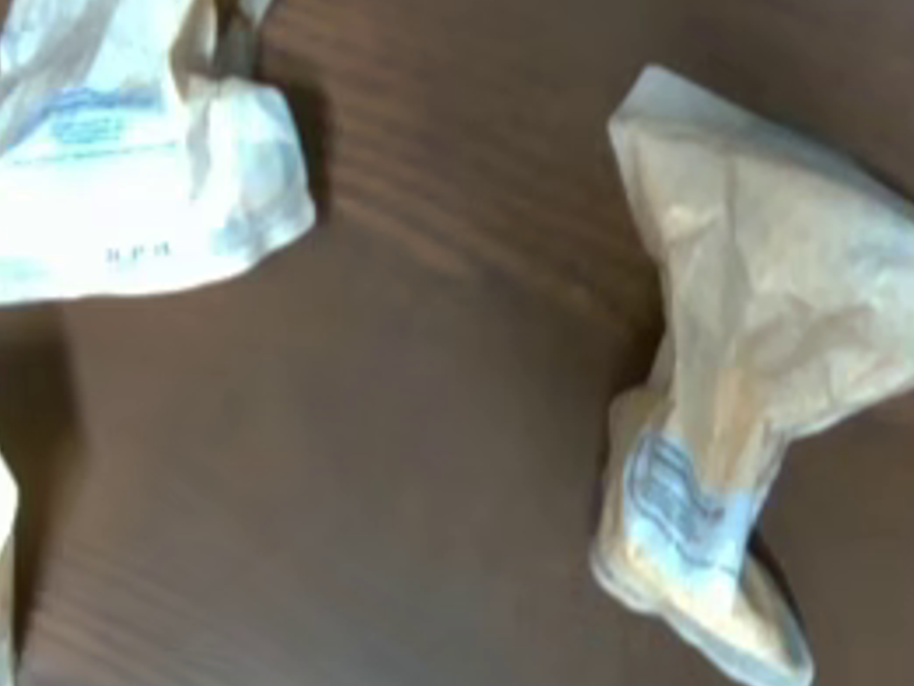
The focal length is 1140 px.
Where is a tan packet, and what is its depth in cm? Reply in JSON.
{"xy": [831, 299], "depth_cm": 37.6}
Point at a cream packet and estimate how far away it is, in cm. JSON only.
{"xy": [124, 180], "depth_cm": 36.4}
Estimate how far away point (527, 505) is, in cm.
40.1
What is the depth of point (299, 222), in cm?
38.6
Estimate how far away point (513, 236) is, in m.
0.41
